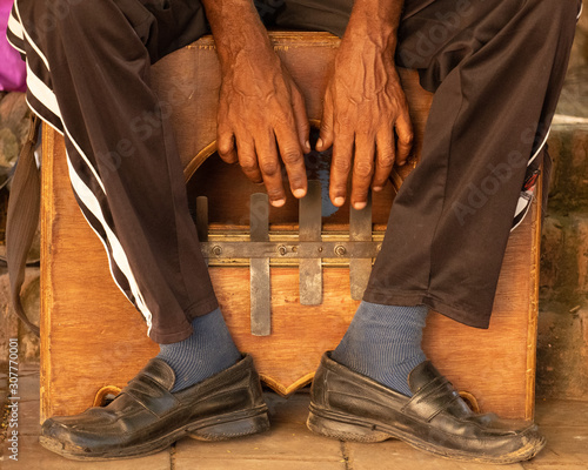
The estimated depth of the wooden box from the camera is 1.4 meters.
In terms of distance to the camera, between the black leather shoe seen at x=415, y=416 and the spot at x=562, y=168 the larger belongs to the spot at x=562, y=168.
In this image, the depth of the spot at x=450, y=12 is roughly 1.3 meters.
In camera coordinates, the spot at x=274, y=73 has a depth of 1.3 meters.
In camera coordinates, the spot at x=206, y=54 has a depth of 1.4 meters.
